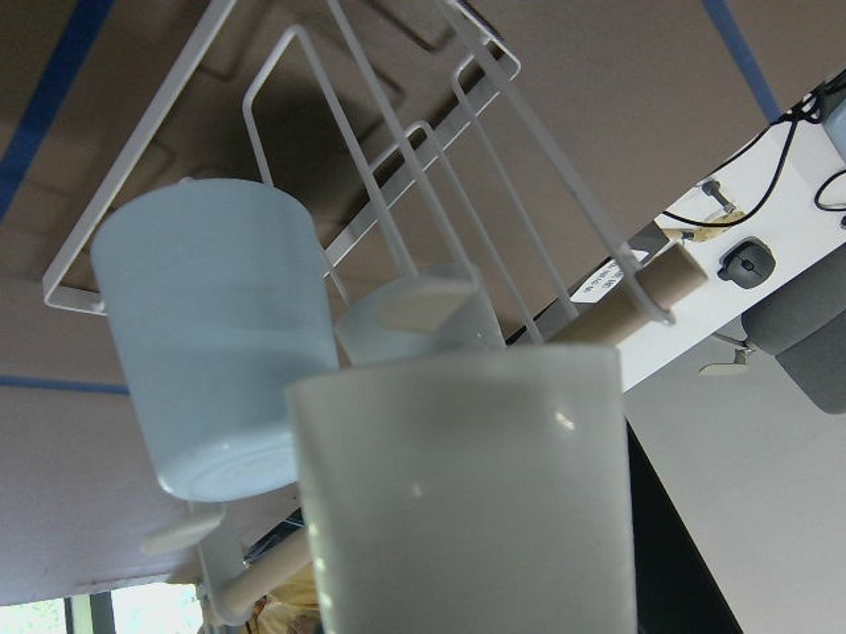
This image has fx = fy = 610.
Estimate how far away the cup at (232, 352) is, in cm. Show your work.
Physical size ≈ 9.9 cm
Endpoints: (186, 181), (270, 489)
Apparent size = √((270 − 186)² + (489 − 181)²) = 319 px
Distance from the camera = focal length × physical size / apparent size = 610 × 9.9 / 319 = 18.9 cm
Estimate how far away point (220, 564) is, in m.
0.27
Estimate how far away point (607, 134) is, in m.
0.38
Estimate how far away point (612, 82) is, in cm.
34.3
